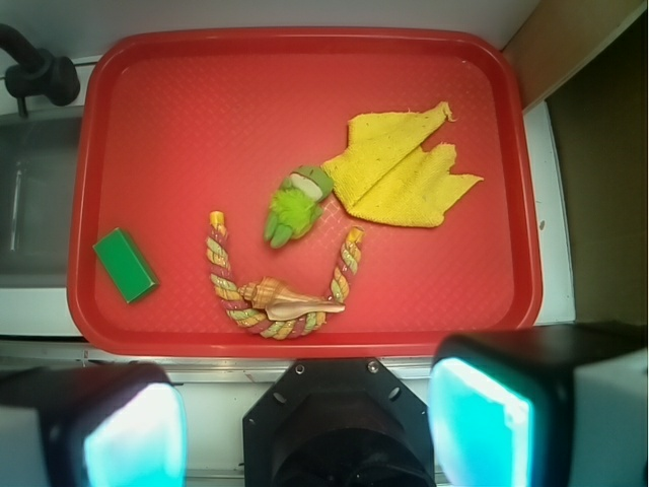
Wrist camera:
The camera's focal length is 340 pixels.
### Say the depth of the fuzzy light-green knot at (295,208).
Approximately 263 millimetres.

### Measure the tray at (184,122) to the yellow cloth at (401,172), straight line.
My estimate is 204 millimetres.

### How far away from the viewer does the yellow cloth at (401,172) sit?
Estimated at 293 millimetres.

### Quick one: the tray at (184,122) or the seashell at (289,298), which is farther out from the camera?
The tray is more distant.

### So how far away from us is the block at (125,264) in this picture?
That's 278 millimetres.

